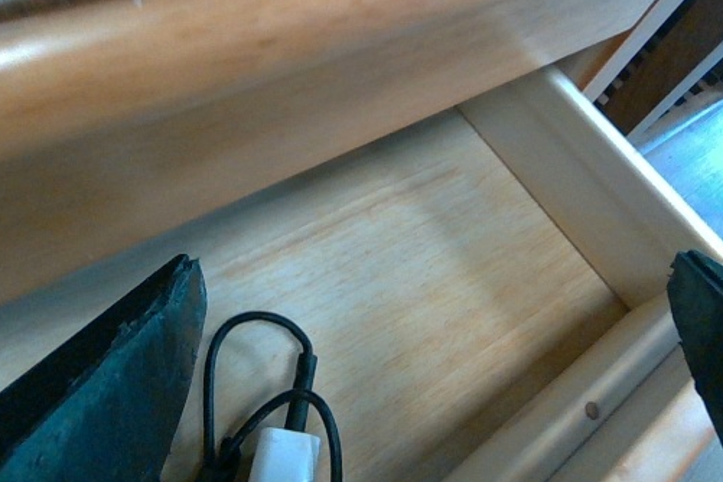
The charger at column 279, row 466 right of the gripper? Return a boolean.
false
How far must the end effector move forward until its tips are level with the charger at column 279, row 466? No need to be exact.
Close to 4 centimeters.
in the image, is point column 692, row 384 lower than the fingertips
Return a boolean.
True.
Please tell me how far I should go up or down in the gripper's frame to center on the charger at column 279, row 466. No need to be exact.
Shift 13 centimeters down.
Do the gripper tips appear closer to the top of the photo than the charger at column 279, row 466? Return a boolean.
True.
